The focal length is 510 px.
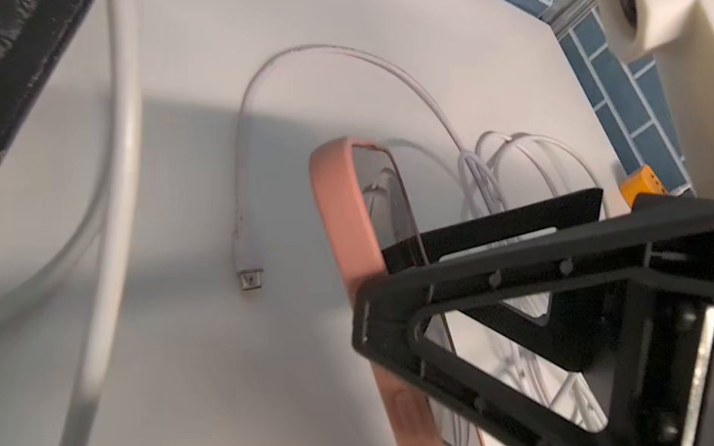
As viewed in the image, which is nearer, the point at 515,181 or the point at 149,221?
the point at 149,221

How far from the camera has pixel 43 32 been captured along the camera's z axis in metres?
0.193

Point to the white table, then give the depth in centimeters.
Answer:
[225, 406], 19.6 centimeters

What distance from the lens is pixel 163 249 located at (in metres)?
0.212

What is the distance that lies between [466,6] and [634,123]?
29.5cm

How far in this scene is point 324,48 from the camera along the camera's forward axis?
324 millimetres

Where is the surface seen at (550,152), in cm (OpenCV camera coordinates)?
(18.7, -6.3, 46.5)

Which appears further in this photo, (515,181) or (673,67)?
(515,181)

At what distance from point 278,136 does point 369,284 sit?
0.162m

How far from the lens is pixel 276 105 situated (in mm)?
281

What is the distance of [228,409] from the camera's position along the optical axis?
0.645ft

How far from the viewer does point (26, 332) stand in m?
0.177

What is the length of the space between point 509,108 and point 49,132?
351mm

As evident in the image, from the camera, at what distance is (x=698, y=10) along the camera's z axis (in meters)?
0.100

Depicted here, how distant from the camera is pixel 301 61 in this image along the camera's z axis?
0.310 m

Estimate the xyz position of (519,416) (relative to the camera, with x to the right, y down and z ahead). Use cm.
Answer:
(3.5, 3.9, 10.5)

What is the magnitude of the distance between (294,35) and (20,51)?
0.157 metres

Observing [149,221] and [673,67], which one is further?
[149,221]
